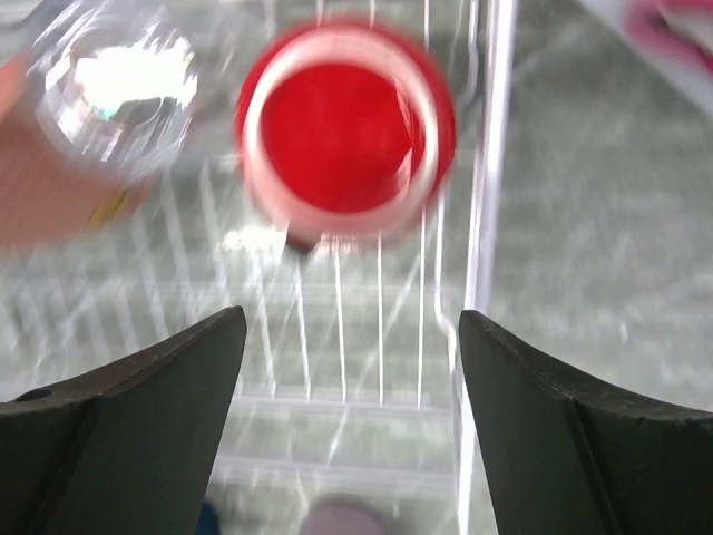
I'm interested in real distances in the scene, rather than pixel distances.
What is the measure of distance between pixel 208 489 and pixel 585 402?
1.521 feet

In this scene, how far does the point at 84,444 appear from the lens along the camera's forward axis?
0.067m

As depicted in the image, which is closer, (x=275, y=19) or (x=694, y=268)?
(x=275, y=19)

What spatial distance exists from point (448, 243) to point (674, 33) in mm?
170

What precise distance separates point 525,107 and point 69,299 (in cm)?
38.3

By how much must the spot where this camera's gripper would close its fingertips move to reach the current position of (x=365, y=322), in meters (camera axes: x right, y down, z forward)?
(0.006, 0.025, 0.186)

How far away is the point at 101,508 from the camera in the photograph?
73 mm

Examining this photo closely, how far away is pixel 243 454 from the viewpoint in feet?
1.350

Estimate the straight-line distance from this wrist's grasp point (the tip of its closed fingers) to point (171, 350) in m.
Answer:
0.061

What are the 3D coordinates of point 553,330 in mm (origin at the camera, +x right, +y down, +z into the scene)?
(137, 47, 316)

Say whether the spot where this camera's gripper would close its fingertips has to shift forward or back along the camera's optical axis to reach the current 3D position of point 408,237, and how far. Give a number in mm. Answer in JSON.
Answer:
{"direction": "forward", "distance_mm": 154}

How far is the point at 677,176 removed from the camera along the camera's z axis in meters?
0.265

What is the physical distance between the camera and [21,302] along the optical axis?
0.376 meters

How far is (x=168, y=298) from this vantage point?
1.157ft

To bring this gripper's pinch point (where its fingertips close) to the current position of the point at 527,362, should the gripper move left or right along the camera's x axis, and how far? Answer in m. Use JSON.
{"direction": "right", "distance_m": 0.041}

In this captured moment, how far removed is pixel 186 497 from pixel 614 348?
30.8 cm

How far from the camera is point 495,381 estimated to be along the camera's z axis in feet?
0.349

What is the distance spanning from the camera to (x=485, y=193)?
28.4 centimetres

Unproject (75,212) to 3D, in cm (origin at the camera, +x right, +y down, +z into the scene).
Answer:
(-14.8, -2.7, 22.2)

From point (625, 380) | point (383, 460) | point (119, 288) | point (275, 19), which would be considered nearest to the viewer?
point (275, 19)

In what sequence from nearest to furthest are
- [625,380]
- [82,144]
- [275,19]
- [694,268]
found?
1. [82,144]
2. [275,19]
3. [694,268]
4. [625,380]

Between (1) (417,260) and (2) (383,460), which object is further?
(2) (383,460)

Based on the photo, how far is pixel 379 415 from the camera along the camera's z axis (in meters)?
0.369

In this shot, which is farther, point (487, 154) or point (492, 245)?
point (492, 245)

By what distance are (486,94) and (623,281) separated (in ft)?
0.515

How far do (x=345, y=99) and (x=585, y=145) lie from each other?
7.18 inches

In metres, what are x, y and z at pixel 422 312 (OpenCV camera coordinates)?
(0.043, 0.035, 0.325)
